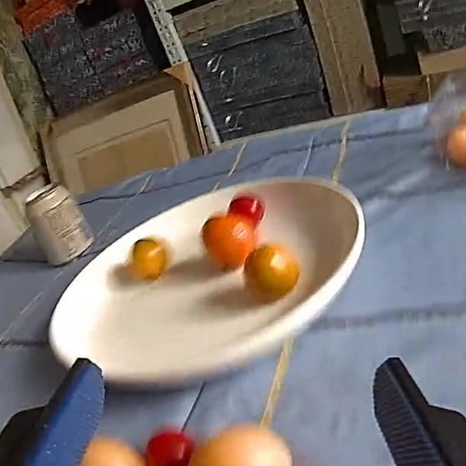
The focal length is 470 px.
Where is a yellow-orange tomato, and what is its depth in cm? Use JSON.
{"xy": [271, 270], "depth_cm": 31.5}
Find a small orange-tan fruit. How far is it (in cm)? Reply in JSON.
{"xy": [464, 144], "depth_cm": 39.9}
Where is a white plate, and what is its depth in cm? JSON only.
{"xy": [187, 325], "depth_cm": 34.3}
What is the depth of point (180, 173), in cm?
69.6
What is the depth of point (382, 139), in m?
0.537
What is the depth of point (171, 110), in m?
1.412
